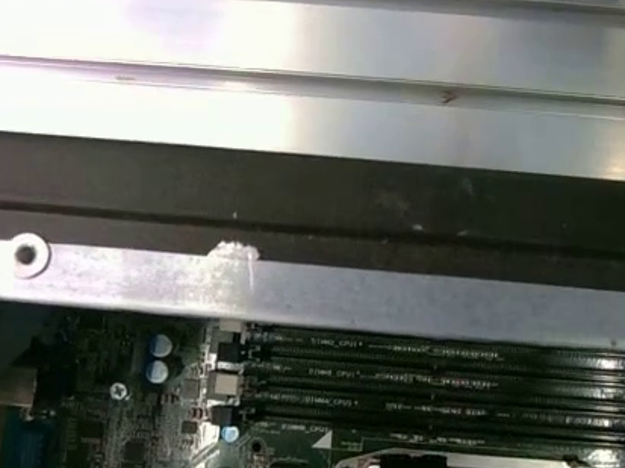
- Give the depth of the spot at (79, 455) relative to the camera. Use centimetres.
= 21.6
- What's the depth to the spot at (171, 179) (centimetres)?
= 6.7
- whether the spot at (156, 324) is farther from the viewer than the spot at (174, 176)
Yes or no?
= yes
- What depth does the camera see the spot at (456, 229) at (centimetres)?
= 6.3
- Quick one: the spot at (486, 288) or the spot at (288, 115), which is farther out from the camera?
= spot at (288, 115)
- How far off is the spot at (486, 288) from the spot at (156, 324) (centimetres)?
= 17.5
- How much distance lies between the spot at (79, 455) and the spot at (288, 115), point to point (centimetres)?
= 14.8
